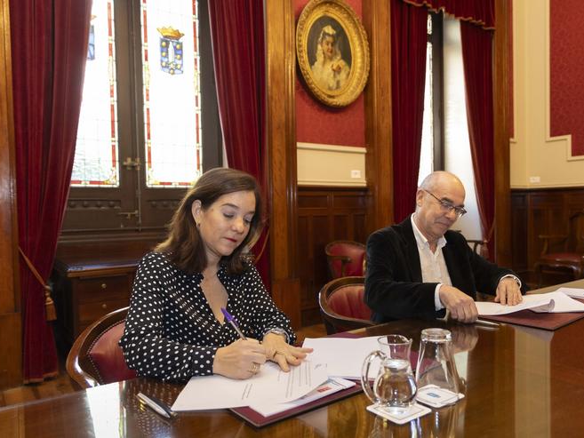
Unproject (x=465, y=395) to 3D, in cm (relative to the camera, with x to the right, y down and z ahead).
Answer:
(37, 37, 106)

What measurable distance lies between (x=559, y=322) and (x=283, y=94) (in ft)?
11.0

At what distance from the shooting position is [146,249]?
408 centimetres

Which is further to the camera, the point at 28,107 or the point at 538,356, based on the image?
the point at 28,107

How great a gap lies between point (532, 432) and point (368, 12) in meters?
5.05

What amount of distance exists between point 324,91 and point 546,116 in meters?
3.45

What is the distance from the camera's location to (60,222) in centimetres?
347

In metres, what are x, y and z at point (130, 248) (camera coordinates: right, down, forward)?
(-1.29, 0.23, 4.04)

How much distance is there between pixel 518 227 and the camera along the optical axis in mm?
6851

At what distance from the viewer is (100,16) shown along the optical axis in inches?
159

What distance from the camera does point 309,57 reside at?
4877 mm

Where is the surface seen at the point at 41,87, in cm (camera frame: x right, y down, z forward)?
(-166, -87, 337)

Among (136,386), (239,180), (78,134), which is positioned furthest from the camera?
(78,134)

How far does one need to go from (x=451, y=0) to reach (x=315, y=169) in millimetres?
2723

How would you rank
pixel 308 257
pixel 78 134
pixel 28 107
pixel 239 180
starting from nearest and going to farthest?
pixel 239 180 < pixel 28 107 < pixel 78 134 < pixel 308 257

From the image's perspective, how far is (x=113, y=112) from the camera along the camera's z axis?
411cm

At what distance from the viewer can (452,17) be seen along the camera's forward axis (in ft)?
19.3

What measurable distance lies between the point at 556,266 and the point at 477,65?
8.66ft

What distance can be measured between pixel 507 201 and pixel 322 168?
9.81ft

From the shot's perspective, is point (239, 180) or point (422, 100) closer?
point (239, 180)

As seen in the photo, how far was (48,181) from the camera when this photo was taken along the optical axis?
3413 mm

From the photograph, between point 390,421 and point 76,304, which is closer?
point 390,421

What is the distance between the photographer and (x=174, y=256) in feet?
5.40
